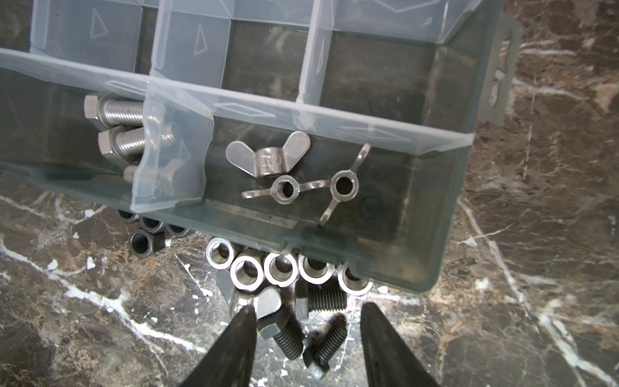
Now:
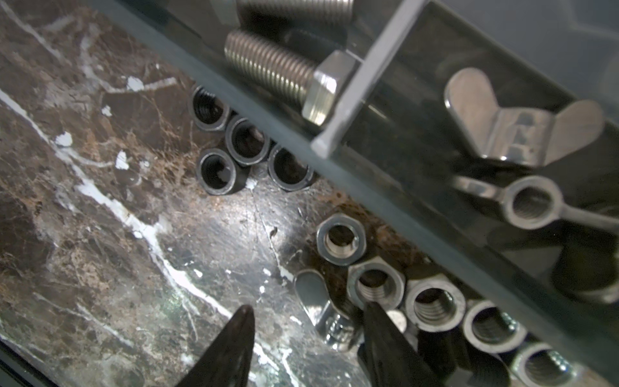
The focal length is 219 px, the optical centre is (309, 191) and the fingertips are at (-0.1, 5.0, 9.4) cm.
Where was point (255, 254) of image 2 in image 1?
[184, 287]
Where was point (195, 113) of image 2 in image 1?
[121, 216]
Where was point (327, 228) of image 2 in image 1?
[210, 249]
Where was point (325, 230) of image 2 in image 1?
[209, 251]
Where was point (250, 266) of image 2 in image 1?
[184, 298]
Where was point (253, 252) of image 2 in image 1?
[183, 286]
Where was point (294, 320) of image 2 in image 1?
[223, 324]
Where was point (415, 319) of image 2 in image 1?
[275, 282]
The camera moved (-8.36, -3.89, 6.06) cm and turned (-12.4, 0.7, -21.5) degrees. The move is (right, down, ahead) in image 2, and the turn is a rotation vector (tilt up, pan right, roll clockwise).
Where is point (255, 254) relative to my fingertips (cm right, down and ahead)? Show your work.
Same point in image 1: (184, 287)
Lens distortion: small
Corrected for the turn = (184, 287) rotated by (12.4, -0.7, 21.5) degrees = (169, 187)
Disparity in x = 169 − 255 = -86 px
Pixels from centre = 169 − 309 = -140 px
Depth = (focal length × move right − pixels from centre × move ahead) ÷ disparity = (219 × (-8.36) − (-140) × 6.06) ÷ (-86) = (-1830.84 − (-848.4)) ÷ (-86) = -982.44 ÷ (-86) = 11.4 cm
Right of the camera ≈ -2.8 cm
Down from the camera ≈ 3.1 cm
Offset = (right, down, depth) − fingertips = (-2.8, 3.1, 11.4) − (-0.1, 5.0, 9.4) = (-2.7, -1.9, 2.0) cm
Between the fingers? no
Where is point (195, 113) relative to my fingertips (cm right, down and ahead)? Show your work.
Same point in image 1: (121, 216)
Lens distortion: small
Corrected for the turn = (121, 216) rotated by (12.4, -0.7, 21.5) degrees = (123, 95)
Disparity in x = 123 − 195 = -72 px
Pixels from centre = 123 − 309 = -186 px
Depth = (focal length × move right − pixels from centre × move ahead) ÷ disparity = (219 × (-8.36) − (-186) × 6.06) ÷ (-72) = (-1830.84 − (-1127.16)) ÷ (-72) = -703.68 ÷ (-72) = 9.8 cm
Right of the camera ≈ -5.1 cm
Down from the camera ≈ -3.3 cm
Offset = (right, down, depth) − fingertips = (-5.1, -3.3, 9.8) − (-0.1, 5.0, 9.4) = (-5.0, -8.3, 0.4) cm
Between the fingers? no
